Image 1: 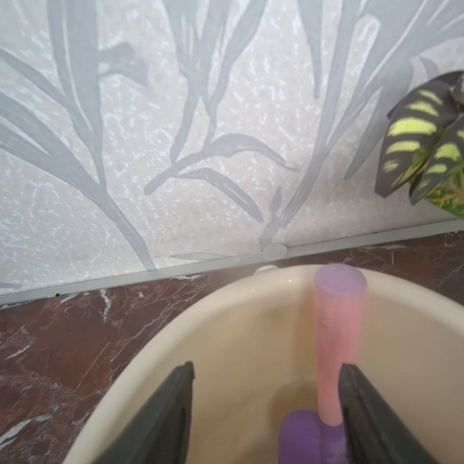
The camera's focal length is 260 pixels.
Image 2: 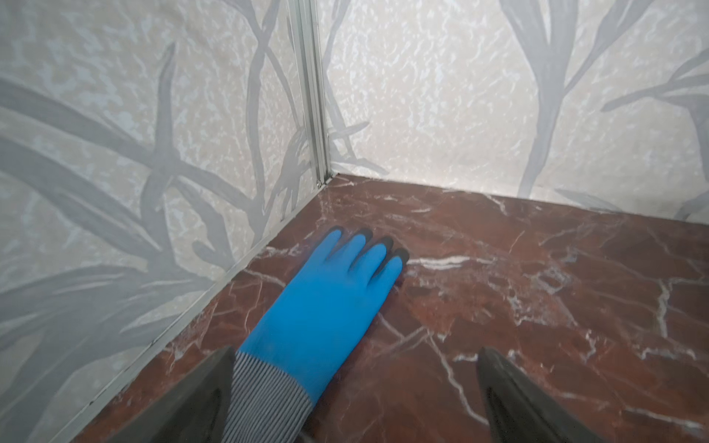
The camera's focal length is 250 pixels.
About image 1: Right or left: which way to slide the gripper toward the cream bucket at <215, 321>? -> Left.
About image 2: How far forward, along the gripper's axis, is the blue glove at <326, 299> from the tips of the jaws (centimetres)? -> Roughly 11.6 cm.
